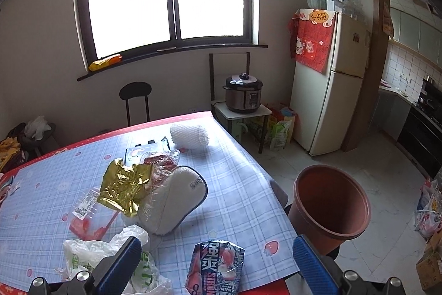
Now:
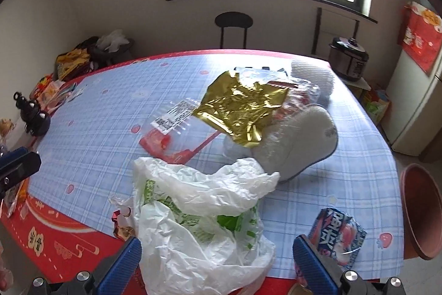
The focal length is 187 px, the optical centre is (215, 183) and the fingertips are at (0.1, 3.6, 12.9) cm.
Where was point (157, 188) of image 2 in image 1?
[79, 258]
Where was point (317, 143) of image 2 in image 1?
[185, 196]
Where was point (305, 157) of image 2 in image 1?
[178, 211]
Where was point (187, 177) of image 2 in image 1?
[98, 247]
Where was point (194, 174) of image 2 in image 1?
[103, 245]
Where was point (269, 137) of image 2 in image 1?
[145, 206]
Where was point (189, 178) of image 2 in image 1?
[99, 248]
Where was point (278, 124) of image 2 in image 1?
[151, 193]
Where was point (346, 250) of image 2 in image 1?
[230, 268]
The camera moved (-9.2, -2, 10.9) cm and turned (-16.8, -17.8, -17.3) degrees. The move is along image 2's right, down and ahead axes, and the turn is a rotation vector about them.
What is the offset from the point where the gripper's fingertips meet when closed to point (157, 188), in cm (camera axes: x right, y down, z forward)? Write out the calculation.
Same point in image 1: (79, 258)
Lens distortion: too large to triangulate
Depth ≈ 18.1 cm
Right of the camera ≈ -5.8 cm
Down from the camera ≈ 0.5 cm
Offset = (right, down, depth) − fingertips = (-5.8, 0.5, 18.1) − (0.1, 3.6, 12.9) = (-5.9, -3.1, 5.2) cm
If I closed now, would that point be between the fingertips? no
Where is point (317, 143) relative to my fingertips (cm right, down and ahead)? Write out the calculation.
Same point in image 1: (185, 196)
Lens distortion: too large to triangulate
Depth ≈ 25.5 cm
Right of the camera ≈ 15.9 cm
Down from the camera ≈ -6.2 cm
Offset = (right, down, depth) − fingertips = (15.9, -6.2, 25.5) − (0.1, 3.6, 12.9) = (15.8, -9.8, 12.6) cm
If I closed now, would that point be between the fingertips? no
